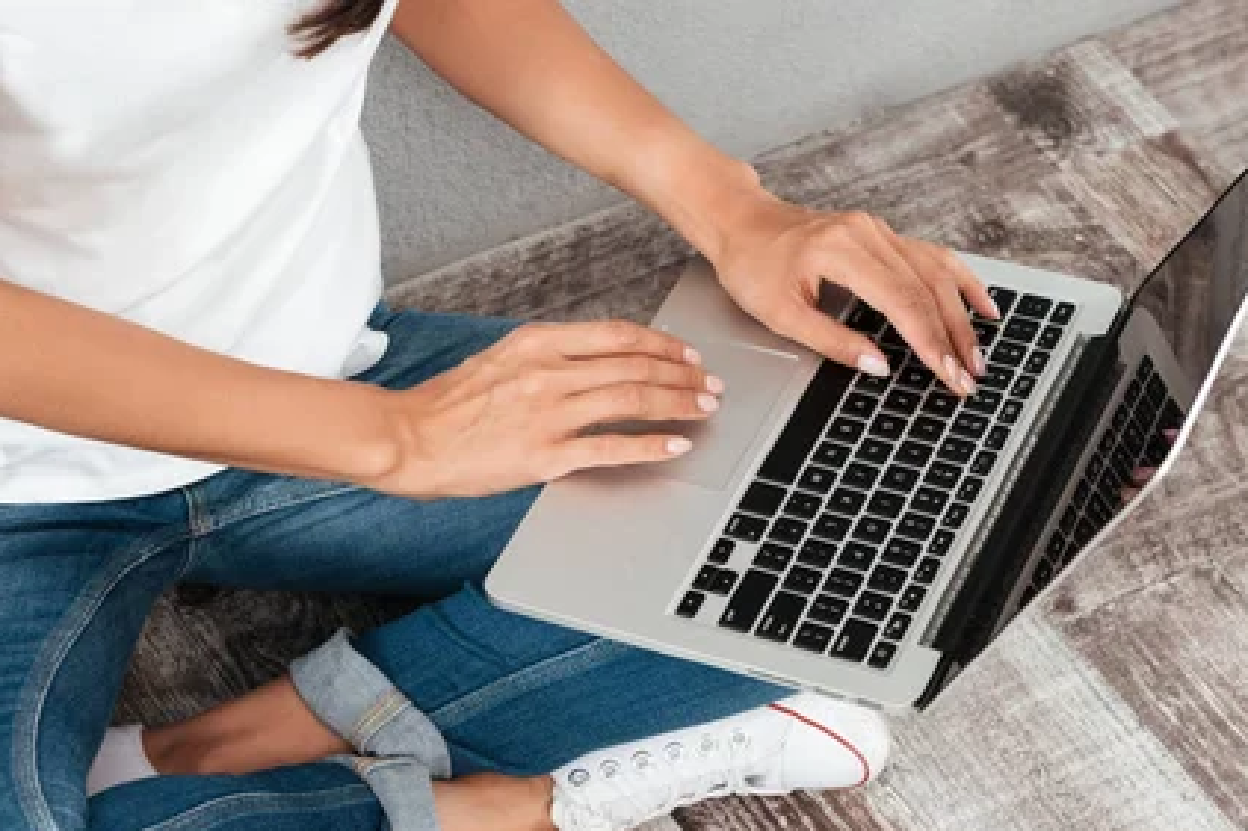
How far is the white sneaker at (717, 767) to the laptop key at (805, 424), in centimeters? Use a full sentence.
From the white sneaker at (717, 767) to the laptop key at (805, 424) it is 21 centimeters.

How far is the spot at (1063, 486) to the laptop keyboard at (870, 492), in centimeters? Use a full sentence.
From the spot at (1063, 486) to the laptop keyboard at (870, 492) it is 10 centimeters.

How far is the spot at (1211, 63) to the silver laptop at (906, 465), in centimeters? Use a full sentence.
From the spot at (1211, 63) to the silver laptop at (906, 465) it is 72 centimeters.

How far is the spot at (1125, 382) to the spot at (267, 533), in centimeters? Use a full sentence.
From the spot at (1125, 382) to the spot at (267, 533) it is 46 centimeters.

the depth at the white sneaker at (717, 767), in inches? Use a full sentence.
Along the camera's viewing axis, the white sneaker at (717, 767) is 73 inches out.

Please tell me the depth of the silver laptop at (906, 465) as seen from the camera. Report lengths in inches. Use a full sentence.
The distance from the camera to the silver laptop at (906, 465) is 68 inches.

